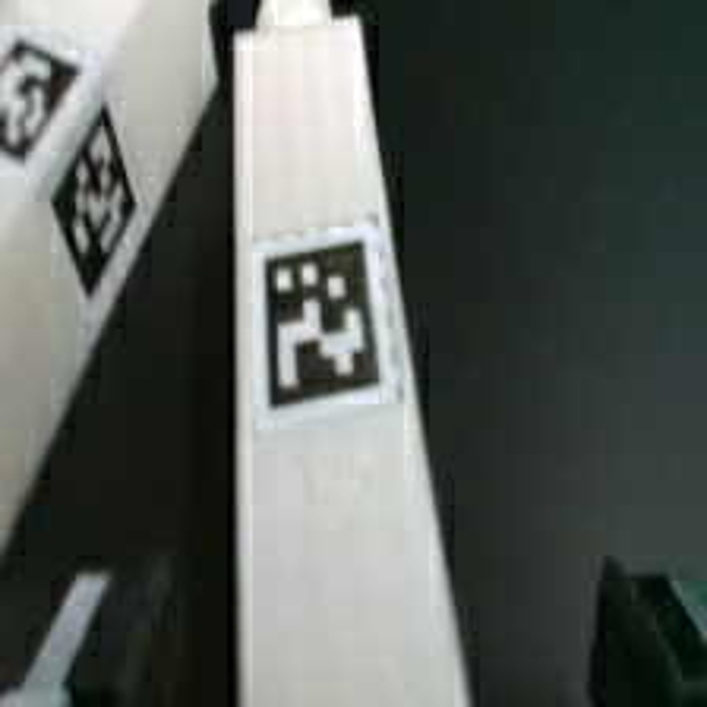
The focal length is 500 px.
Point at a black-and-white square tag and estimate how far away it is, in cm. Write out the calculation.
Location: (93, 203)
Endpoints: (60, 182), (129, 218)
Size in pixels = √((129 - 60)² + (218 - 182)²) = 78 px
True size ≈ 1.9 cm
Distance from the camera = focal length · true size / size in pixels = 500 · 1.9 / 78 = 12.2 cm
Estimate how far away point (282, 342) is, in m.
0.089
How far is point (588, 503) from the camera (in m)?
0.112
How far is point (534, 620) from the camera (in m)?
0.103
